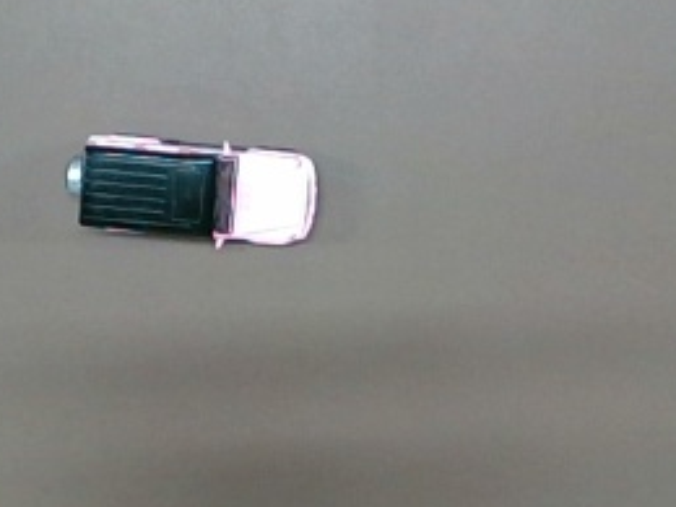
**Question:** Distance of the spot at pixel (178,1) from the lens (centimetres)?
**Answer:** ~55.6 cm

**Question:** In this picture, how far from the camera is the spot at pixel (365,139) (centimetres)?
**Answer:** ~56.9 cm

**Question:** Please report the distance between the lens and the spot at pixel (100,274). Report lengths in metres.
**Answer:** ~0.577 m

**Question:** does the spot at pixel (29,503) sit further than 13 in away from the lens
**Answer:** yes

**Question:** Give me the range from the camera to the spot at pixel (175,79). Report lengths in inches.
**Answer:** ~22.1 in

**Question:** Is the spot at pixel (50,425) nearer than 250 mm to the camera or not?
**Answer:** no

